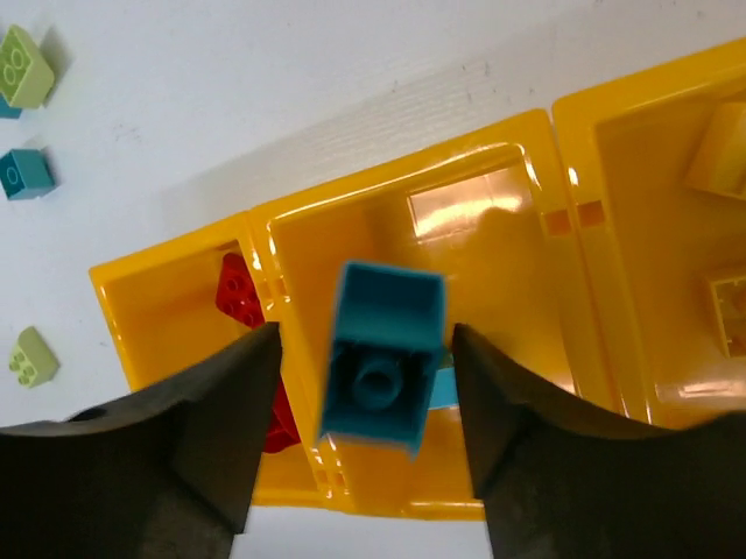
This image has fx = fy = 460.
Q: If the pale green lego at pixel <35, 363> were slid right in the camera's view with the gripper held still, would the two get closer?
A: yes
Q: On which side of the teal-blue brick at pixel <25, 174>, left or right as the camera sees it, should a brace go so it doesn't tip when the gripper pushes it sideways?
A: left
